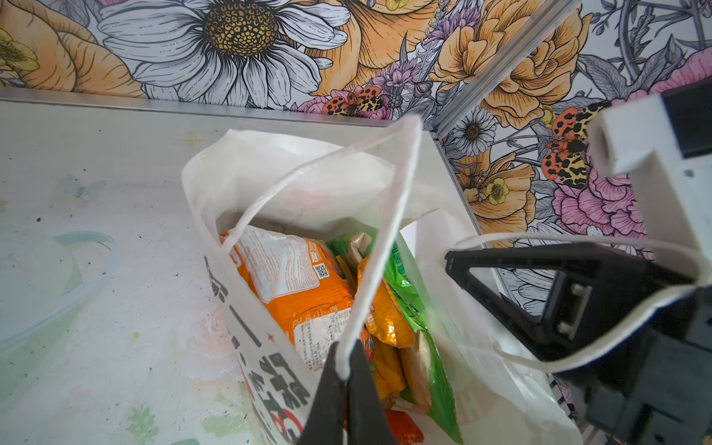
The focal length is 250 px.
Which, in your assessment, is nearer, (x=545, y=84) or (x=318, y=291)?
(x=318, y=291)

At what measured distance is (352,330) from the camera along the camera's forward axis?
0.09m

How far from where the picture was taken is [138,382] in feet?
0.88

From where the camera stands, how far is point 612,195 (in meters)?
0.47

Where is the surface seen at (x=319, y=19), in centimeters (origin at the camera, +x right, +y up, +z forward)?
(-4.3, 28.8, 39.6)

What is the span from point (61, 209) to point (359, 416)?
1.393 ft

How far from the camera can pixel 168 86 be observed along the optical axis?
0.41m

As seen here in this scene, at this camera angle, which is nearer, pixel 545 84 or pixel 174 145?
pixel 174 145

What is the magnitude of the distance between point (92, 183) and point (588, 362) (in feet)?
1.64

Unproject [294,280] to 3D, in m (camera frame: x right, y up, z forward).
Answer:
(-0.037, -0.044, 0.177)

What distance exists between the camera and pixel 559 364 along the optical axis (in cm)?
12.6

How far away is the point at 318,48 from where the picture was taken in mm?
437

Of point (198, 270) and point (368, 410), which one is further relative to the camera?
point (198, 270)

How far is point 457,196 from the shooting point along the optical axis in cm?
63.9

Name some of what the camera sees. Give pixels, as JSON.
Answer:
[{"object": "green packet", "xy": [404, 284]}]

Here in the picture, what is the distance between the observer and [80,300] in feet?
0.90

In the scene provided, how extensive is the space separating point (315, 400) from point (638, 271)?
0.15 meters

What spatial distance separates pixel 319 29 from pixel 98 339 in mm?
486
